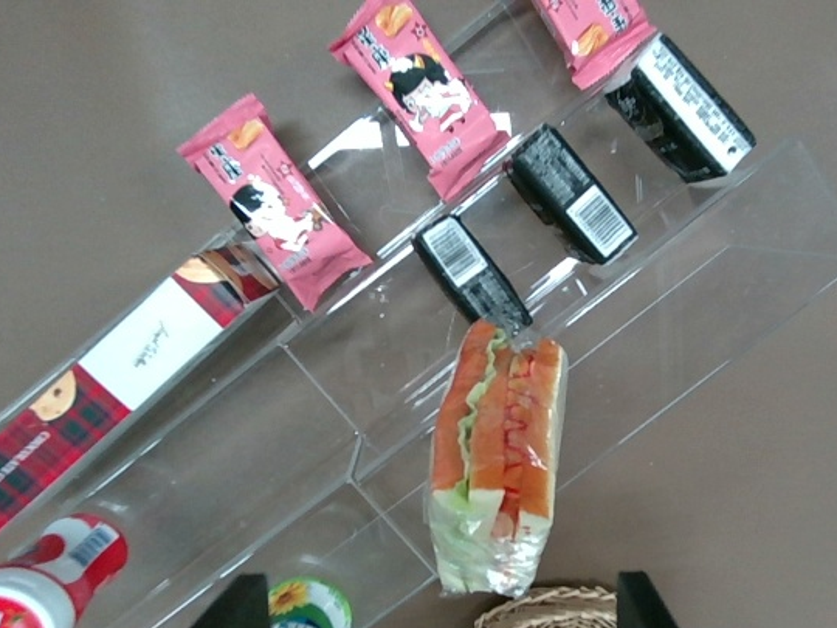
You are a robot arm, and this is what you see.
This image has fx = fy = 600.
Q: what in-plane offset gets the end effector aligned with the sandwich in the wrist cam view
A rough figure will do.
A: Go 15 millimeters to the right and 13 millimeters up.
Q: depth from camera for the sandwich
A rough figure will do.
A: Depth: 226 millimeters.
